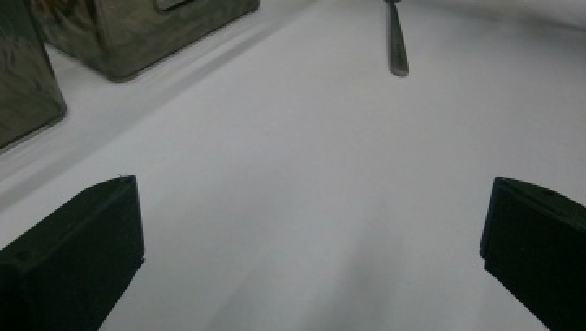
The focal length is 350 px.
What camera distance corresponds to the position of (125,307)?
126 mm

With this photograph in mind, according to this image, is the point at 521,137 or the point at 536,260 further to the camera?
the point at 521,137

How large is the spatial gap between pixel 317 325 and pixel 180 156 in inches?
4.05

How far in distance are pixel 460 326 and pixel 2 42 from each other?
0.22 m

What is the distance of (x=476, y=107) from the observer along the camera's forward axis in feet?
0.80

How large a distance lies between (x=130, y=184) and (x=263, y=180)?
0.10m

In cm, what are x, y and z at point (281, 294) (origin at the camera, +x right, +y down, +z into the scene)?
(-0.5, 5.1, 13.8)

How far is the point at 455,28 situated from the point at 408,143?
18.1cm

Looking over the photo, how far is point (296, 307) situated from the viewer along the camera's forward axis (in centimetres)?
13.5

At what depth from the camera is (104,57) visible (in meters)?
0.20

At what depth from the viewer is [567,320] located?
69mm

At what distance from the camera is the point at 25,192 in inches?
5.92

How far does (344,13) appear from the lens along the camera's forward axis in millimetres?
314

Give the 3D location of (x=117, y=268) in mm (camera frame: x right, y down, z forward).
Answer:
(-39, 23, 76)

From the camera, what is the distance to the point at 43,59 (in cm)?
15.8

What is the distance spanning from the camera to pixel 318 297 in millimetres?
139

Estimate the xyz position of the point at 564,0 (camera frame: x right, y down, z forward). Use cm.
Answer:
(31.1, -19.0, 41.3)

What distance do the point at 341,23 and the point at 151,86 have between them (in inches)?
6.77

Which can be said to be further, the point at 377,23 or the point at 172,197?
the point at 377,23

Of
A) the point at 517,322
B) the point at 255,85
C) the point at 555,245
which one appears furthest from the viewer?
the point at 255,85

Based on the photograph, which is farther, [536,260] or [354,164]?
[354,164]

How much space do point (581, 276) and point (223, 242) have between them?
0.12 m

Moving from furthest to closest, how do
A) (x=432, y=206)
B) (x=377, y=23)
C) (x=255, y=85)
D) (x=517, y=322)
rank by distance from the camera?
1. (x=377, y=23)
2. (x=255, y=85)
3. (x=432, y=206)
4. (x=517, y=322)
